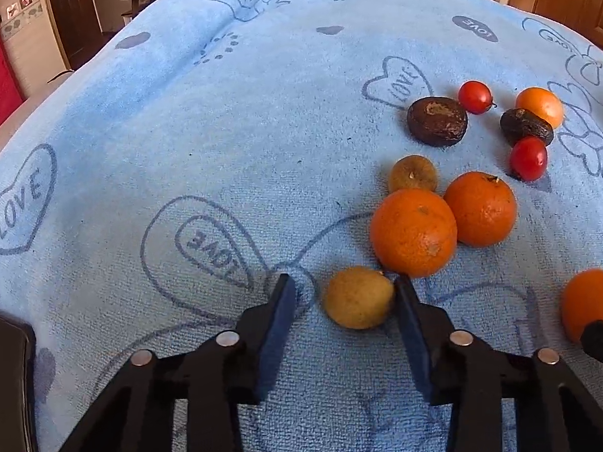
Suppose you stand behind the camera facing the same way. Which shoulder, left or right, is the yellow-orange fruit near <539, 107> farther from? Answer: Left.
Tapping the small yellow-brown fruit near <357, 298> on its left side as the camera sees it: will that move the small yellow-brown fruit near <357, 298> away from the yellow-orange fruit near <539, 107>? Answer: No.
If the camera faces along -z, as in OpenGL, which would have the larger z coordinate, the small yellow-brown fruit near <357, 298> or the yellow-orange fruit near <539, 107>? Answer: The small yellow-brown fruit.
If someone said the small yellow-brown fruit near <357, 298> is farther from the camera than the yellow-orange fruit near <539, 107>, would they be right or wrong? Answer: Wrong.
